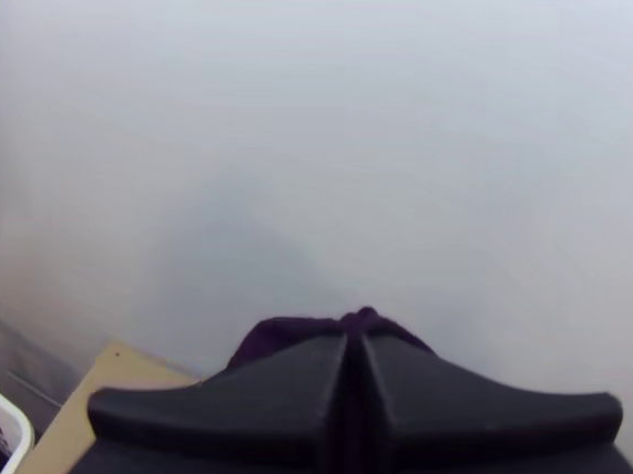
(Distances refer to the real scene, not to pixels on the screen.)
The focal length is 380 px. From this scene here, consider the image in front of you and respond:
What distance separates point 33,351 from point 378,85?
2.875 feet

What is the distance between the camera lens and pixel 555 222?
0.417m

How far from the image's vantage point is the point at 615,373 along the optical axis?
51.0cm

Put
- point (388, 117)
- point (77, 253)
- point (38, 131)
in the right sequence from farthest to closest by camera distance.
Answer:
point (77, 253) → point (38, 131) → point (388, 117)

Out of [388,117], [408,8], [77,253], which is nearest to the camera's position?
[408,8]

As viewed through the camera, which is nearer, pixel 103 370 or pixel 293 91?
pixel 293 91

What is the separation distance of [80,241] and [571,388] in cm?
86.1

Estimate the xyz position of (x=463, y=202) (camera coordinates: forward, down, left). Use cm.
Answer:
(42.4, -4.1, -17.2)

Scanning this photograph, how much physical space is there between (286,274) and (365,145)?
192 millimetres

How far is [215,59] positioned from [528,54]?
1.139 ft

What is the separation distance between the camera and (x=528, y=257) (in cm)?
44.3

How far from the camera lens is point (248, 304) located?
519 millimetres

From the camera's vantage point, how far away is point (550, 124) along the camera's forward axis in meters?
0.368

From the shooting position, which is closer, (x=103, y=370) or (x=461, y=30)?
(x=461, y=30)

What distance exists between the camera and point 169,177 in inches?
17.95

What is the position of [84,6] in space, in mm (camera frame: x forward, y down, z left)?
(367, -300, 314)

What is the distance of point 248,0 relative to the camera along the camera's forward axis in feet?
1.159

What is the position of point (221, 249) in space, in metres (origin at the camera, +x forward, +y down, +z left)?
(0.488, 0.016, 0.124)

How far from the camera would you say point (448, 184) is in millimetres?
418

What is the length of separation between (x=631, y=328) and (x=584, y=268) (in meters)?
0.191

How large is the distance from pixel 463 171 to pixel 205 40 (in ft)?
1.087

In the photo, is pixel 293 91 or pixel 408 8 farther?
pixel 293 91

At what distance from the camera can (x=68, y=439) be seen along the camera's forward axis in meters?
0.411
